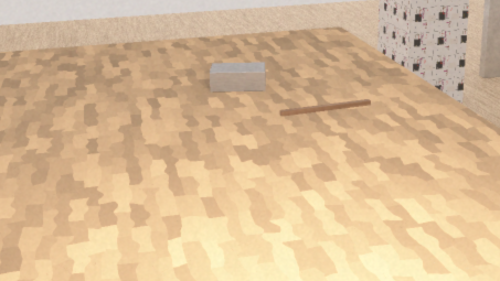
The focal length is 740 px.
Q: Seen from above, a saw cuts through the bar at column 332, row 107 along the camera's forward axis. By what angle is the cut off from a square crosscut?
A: 17 degrees
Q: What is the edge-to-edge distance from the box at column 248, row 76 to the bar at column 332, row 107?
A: 114 millimetres
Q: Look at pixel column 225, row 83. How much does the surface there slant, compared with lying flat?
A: 90 degrees
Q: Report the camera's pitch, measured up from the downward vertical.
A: 69 degrees
